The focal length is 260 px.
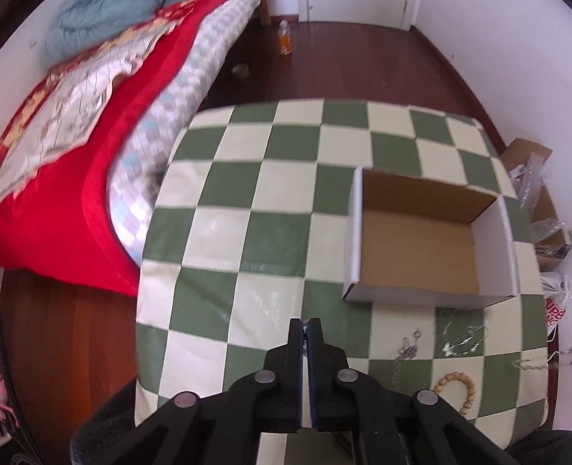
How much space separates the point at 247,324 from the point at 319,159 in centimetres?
22.6

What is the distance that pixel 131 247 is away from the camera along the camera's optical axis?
0.36 m

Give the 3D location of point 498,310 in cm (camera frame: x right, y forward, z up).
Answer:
(26.2, 22.4, -9.0)

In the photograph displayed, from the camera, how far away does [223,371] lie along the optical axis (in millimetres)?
231

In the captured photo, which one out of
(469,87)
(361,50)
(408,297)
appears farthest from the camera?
(361,50)

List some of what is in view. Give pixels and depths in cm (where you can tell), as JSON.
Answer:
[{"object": "red blanket", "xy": [50, 183]}, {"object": "open white box", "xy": [352, 234], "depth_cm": 22.1}, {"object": "green-and-cream checked table", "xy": [258, 234], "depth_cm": 29.3}, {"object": "beaded bracelet", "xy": [462, 387]}]

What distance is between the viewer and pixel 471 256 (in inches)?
10.06

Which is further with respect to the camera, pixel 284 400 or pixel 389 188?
pixel 389 188

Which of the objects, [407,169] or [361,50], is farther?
[361,50]

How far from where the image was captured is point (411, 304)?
0.23 metres

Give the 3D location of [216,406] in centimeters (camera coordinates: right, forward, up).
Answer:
(-2.3, 6.4, -5.3)

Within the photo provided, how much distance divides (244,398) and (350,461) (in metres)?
0.23

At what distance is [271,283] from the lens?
26.7cm

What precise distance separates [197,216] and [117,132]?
240 mm

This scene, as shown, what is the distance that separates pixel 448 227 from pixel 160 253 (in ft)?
1.20

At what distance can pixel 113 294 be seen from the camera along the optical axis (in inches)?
28.81

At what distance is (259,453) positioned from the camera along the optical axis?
18.9cm

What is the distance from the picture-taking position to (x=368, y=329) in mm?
237
